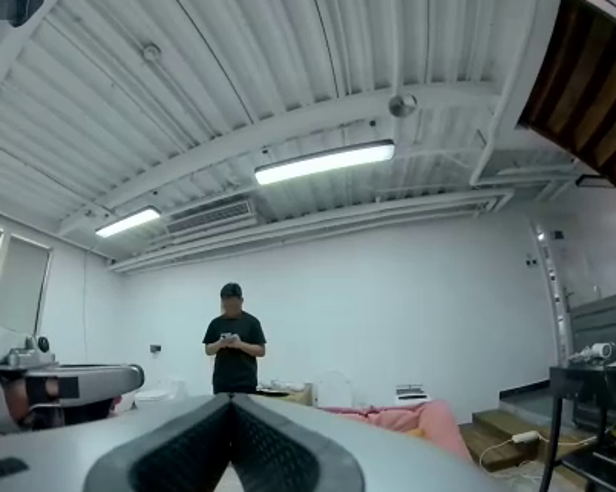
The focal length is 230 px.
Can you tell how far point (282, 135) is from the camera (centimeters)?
187 cm.
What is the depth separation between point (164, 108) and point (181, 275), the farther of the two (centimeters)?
182 cm.
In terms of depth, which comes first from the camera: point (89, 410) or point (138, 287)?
Point (89, 410).
